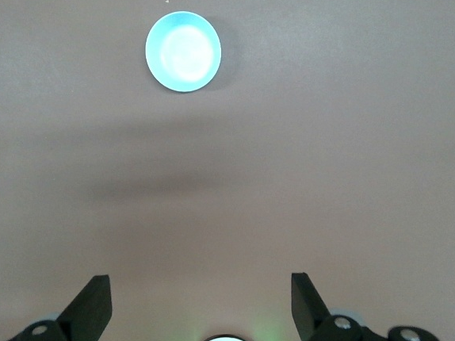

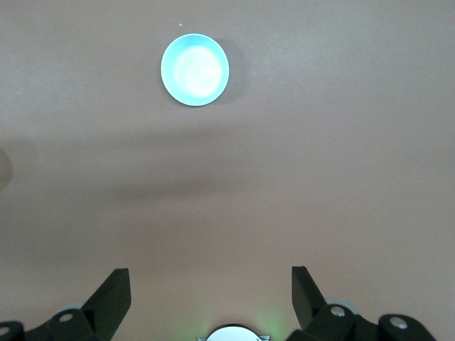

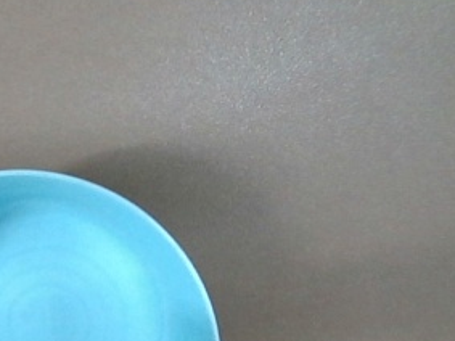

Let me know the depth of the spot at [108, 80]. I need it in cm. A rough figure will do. 22cm.
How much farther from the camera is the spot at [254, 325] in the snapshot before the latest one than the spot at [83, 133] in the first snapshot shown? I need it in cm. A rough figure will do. 11cm.
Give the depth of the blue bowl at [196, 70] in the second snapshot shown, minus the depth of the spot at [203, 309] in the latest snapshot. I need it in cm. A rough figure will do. 32cm.
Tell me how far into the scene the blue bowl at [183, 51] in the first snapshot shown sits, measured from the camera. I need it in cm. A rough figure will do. 51cm.
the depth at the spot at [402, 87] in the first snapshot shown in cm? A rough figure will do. 53cm.
